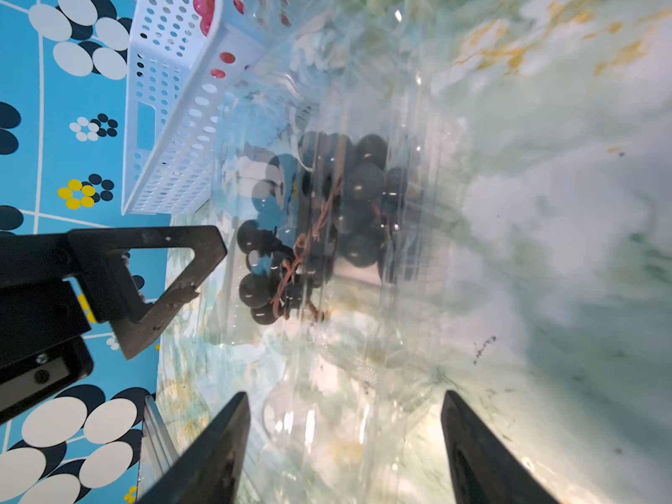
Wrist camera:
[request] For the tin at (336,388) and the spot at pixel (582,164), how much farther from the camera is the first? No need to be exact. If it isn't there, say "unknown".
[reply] unknown
